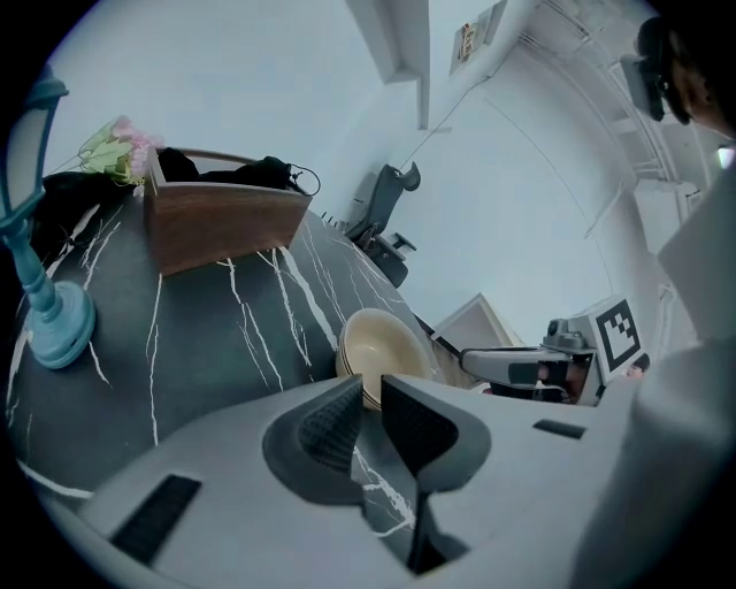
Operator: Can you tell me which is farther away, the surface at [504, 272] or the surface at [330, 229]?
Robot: the surface at [504, 272]
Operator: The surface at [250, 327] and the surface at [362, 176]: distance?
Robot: 122.1 centimeters
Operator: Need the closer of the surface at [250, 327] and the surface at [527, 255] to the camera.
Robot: the surface at [250, 327]
